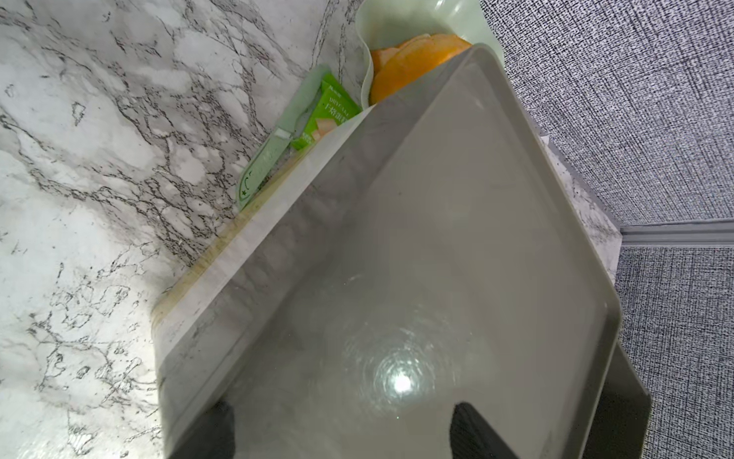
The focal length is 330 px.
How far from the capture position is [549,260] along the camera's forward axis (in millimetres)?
197

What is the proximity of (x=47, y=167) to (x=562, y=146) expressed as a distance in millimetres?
728

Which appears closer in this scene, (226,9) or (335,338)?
(335,338)

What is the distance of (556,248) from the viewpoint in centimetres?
20.1

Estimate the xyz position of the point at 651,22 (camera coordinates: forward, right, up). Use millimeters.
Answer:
(441, 341, 236)

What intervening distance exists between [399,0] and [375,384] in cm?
36.3

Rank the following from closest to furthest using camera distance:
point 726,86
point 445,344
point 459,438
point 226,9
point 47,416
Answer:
1. point 459,438
2. point 445,344
3. point 47,416
4. point 226,9
5. point 726,86

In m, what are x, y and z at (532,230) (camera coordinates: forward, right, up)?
(0.189, 0.088, -0.001)

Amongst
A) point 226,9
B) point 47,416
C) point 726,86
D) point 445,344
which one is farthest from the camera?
point 726,86

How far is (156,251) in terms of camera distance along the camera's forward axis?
25.1 centimetres

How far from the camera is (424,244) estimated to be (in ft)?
0.48

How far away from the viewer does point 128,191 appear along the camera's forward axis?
239mm

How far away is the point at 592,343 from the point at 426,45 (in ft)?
0.92

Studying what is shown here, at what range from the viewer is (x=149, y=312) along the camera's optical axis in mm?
247

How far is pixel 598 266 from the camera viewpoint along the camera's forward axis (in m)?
0.22

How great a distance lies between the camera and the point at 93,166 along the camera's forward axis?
8.91 inches

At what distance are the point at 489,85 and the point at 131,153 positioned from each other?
0.832 feet

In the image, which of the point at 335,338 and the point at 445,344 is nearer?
the point at 335,338

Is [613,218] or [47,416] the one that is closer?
[47,416]

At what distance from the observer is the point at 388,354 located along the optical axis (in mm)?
135

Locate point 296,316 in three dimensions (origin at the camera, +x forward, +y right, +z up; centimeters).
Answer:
(11.2, -2.5, -2.8)

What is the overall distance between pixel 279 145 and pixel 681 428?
822 millimetres

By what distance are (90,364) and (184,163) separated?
0.518 ft
